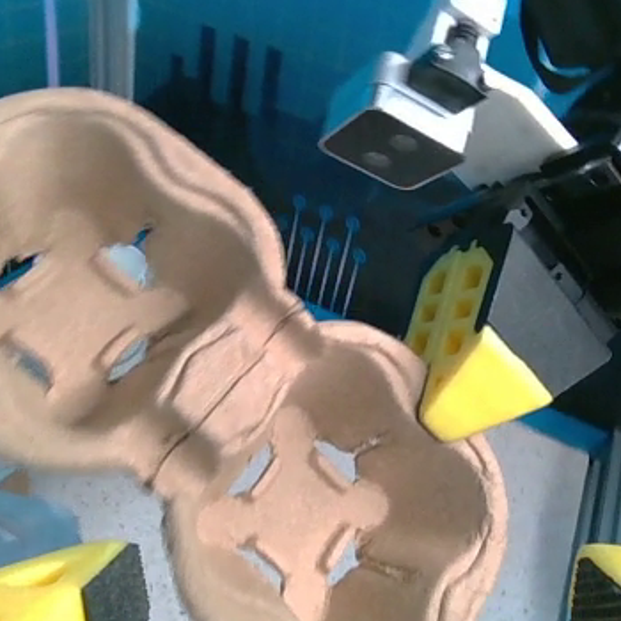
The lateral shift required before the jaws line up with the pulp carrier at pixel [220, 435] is 36 millimeters to the left.
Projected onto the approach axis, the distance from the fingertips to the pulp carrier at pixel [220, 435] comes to 85 millimeters.
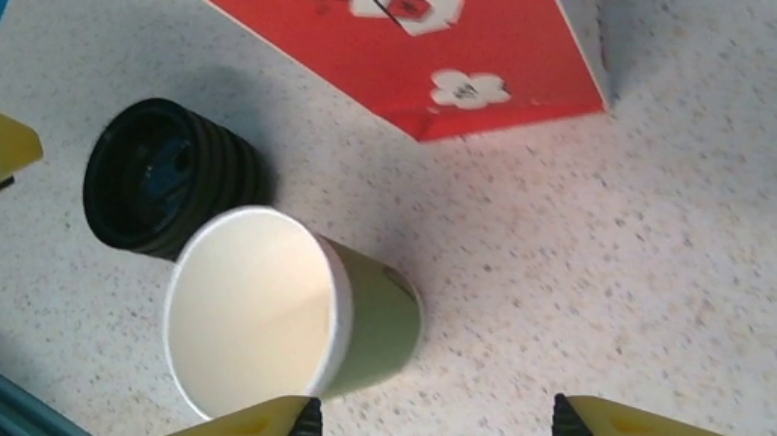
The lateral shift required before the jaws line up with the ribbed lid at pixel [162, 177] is 163 millimeters to the left.
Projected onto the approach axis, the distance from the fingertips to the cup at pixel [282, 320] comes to 177 millimeters.
